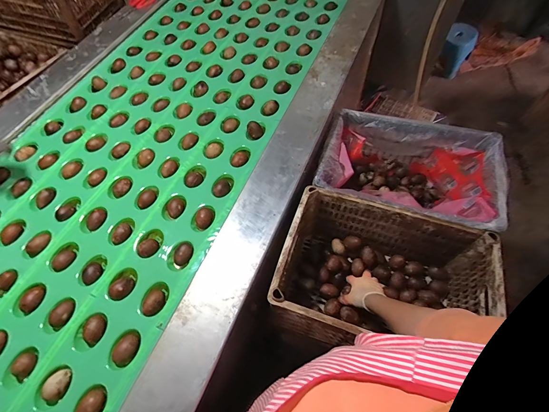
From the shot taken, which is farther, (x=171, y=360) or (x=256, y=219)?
(x=256, y=219)

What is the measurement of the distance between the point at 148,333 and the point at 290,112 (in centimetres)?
61.7

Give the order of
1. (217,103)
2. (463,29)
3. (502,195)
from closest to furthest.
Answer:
(502,195) → (217,103) → (463,29)

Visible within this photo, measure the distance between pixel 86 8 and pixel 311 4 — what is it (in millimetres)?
818

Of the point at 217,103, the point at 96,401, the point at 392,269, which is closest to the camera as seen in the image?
the point at 96,401

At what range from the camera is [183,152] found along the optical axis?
79.2 centimetres

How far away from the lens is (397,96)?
1.663m

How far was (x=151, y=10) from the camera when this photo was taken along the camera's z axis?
1.126 meters

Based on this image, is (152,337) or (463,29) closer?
(152,337)

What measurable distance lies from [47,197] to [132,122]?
29.0 cm

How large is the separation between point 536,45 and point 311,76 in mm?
2013

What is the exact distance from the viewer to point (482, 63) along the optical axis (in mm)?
1985

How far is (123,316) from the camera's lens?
1.913ft

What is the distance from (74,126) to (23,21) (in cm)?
63.9

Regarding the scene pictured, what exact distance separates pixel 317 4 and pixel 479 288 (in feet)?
3.569

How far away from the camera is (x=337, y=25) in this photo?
1039 mm

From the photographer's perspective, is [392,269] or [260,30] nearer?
[392,269]

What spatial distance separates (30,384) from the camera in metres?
0.535

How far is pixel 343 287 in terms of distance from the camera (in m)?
0.772

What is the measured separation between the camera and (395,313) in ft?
1.832

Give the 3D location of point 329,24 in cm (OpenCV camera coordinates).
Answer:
(19.4, -63.2, 104.4)

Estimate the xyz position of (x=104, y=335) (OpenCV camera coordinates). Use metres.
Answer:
(-0.324, 0.247, 0.569)

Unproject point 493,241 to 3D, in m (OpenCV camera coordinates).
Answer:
(0.463, 0.075, 0.631)
